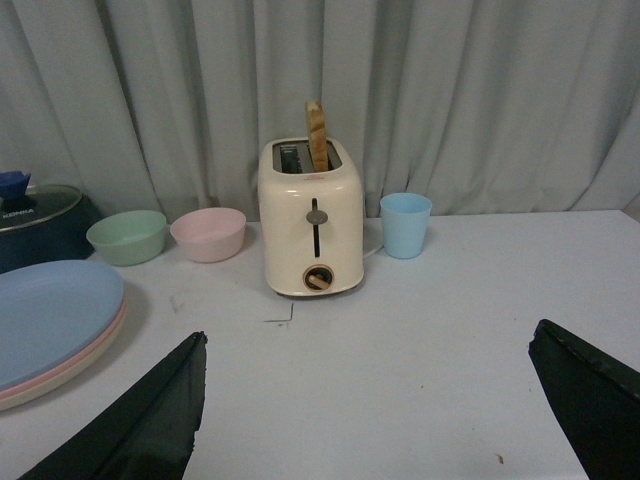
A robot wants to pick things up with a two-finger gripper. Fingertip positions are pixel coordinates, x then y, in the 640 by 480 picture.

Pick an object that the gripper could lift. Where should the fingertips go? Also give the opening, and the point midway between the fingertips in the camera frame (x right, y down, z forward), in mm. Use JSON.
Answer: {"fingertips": [[376, 226], [434, 228]], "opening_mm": 84, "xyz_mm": [125, -26, 590]}

